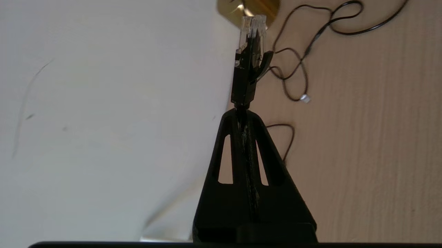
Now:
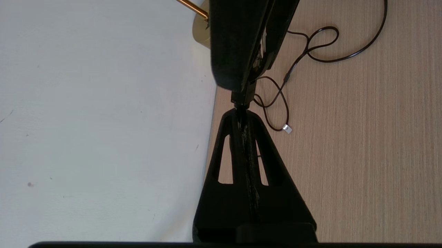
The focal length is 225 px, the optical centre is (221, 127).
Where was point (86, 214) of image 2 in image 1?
[109, 164]
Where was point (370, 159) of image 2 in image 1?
[385, 124]
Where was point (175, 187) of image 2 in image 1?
[190, 152]
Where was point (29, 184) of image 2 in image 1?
[61, 128]
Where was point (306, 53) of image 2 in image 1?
[329, 25]
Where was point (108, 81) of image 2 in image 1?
[136, 42]
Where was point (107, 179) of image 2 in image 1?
[130, 134]
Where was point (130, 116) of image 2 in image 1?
[154, 78]
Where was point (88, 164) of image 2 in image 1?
[114, 117]
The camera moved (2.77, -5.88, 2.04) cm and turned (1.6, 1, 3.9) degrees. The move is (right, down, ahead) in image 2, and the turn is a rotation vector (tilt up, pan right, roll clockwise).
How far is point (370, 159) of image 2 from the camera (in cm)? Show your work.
Match in image 1: (385, 124)
Lens distortion: small
Without the rotation = (385, 124) rotated by (-1.6, -1, -3.9) degrees = (379, 119)
Shift in y = 119 - 159 = -40 px
Pixels from centre = 119 - 127 = -8 px
Depth = (focal length × move down - pixels from centre × move ahead) / shift = (225 × (-5.88) - (-8) × 2.04) / (-40) = (-1323 - (-16.32)) / (-40) = -1306.68 / (-40) = 32.7 cm
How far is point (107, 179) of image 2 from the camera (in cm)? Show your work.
Match in image 1: (130, 134)
Lens distortion: small
Without the rotation = (130, 134) rotated by (-1.6, -1, -3.9) degrees = (126, 147)
Shift in y = 147 - 179 = -32 px
Pixels from centre = 147 - 127 = 20 px
Depth = (focal length × move down - pixels from centre × move ahead) / shift = (225 × (-5.88) - 20 × 2.04) / (-32) = (-1323 - 40.8) / (-32) = -1363.8 / (-32) = 42.6 cm
